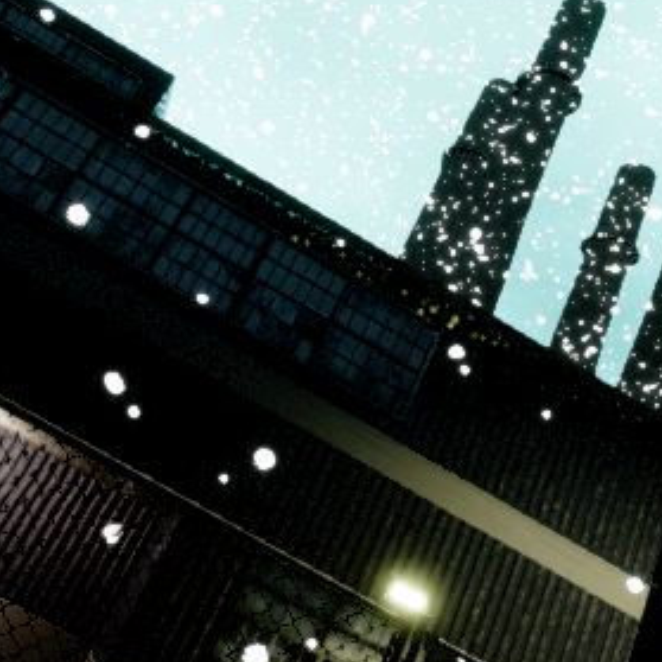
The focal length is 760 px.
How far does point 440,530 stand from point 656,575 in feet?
41.8

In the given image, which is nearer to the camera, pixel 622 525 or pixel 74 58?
pixel 622 525

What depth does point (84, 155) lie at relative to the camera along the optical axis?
9.74m

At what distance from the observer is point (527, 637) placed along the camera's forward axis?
9984 mm

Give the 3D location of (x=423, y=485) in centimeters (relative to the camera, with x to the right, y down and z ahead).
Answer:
(112, 197, 1003)

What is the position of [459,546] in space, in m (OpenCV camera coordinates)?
(1.56, 2.73, 9.98)

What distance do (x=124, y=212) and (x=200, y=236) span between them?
1.05m

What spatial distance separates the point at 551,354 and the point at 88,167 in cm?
684

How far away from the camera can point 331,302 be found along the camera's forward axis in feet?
34.1

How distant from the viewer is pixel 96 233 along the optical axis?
31.3 ft

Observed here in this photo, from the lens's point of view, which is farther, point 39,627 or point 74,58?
point 74,58

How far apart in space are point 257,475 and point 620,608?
203 inches

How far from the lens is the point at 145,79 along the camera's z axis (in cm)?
1345

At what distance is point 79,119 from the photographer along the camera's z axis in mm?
9824

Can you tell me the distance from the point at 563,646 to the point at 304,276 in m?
5.77

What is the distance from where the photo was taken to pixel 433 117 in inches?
376

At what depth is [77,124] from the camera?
9.81 meters

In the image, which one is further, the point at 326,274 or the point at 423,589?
the point at 326,274

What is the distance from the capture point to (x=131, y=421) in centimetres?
897

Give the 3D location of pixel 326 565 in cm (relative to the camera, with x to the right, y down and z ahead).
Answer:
(-12, 283, 934)

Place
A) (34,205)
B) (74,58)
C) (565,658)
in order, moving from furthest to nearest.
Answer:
(74,58), (565,658), (34,205)

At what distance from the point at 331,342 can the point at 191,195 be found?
9.01 ft

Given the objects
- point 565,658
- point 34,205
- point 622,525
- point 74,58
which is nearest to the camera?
point 34,205
